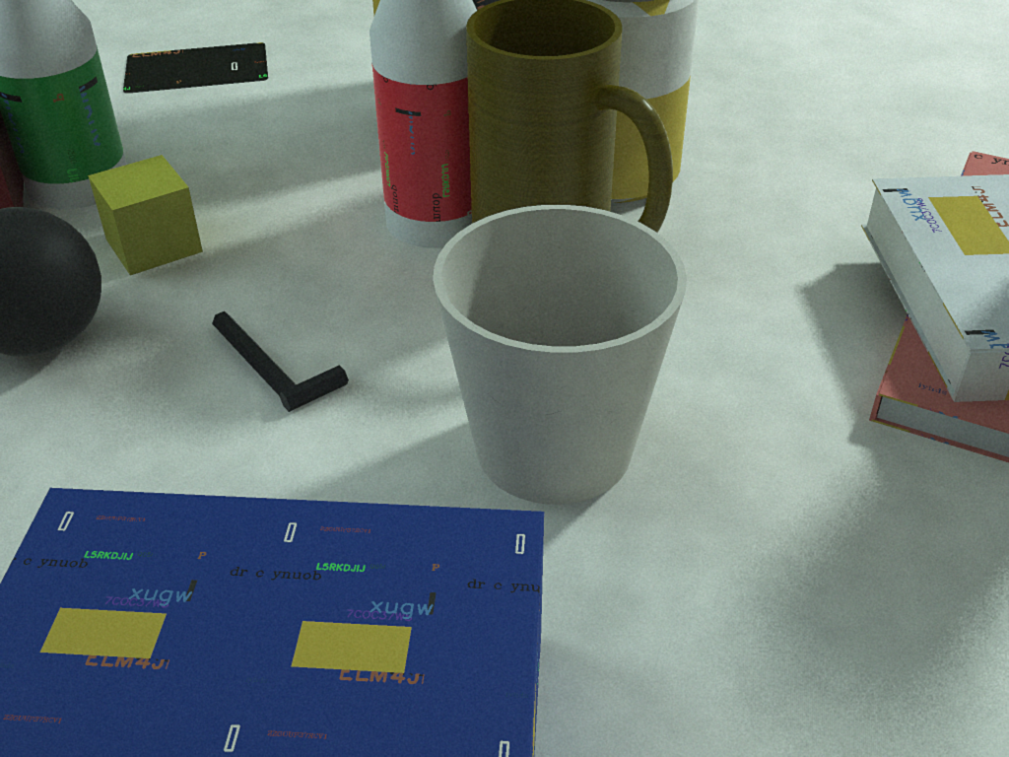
Which of the cup @ <558, 297> and point <110, 204> is at the front, depth-wise?
cup @ <558, 297>
Which of the card @ <195, 67> and the mug @ <554, 109> is at the front, depth-wise?
mug
Which of the block @ <146, 214> and point <229, 699> is at the front, depth-wise?
point <229, 699>
Which of point <519, 185> and point <482, 423> is at the front, depth-wise?
point <482, 423>
Which of point <273, 539> and point <515, 149> is at the front, depth-wise?
point <273, 539>
